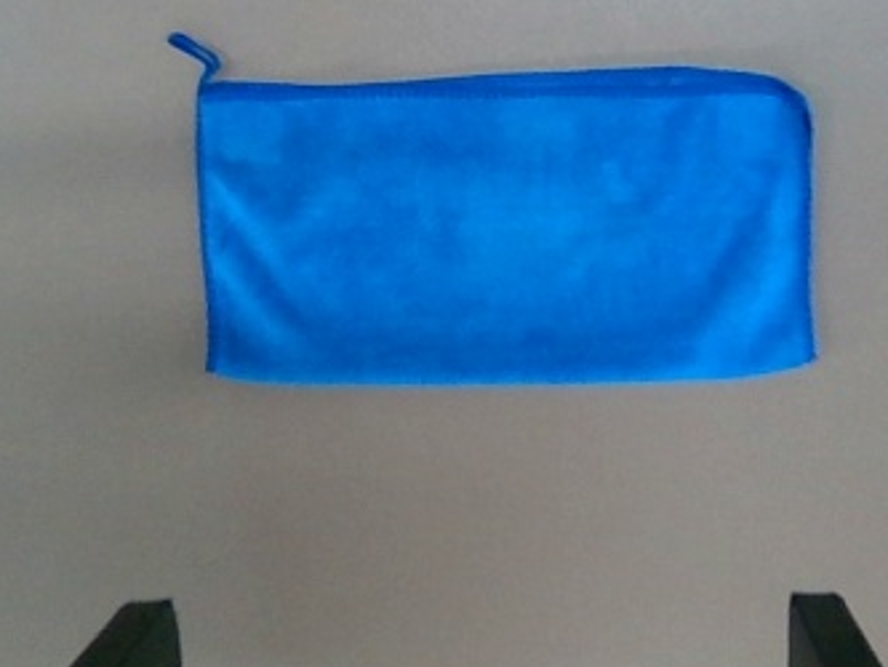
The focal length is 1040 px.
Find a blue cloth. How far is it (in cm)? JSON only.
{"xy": [580, 222], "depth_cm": 49.7}
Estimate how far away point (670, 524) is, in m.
0.528
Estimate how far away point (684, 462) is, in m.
0.521
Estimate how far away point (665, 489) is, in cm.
52.4
